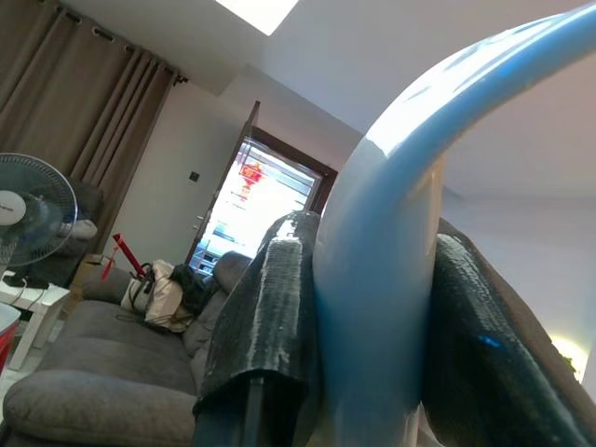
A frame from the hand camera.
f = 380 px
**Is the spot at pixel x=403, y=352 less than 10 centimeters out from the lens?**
Yep.

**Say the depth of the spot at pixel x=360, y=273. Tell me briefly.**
The spot at pixel x=360, y=273 sits about 6.0 centimeters away.

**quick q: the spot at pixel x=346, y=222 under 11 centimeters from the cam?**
Yep.

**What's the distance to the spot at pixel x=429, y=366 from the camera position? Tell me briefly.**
It's 6.5 centimeters away.

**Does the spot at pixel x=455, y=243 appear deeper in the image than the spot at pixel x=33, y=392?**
Nope.

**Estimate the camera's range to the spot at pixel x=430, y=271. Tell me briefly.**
Roughly 6.4 centimeters.

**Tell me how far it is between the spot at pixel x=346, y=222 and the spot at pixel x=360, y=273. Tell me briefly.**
Best guess: 0.9 centimeters.

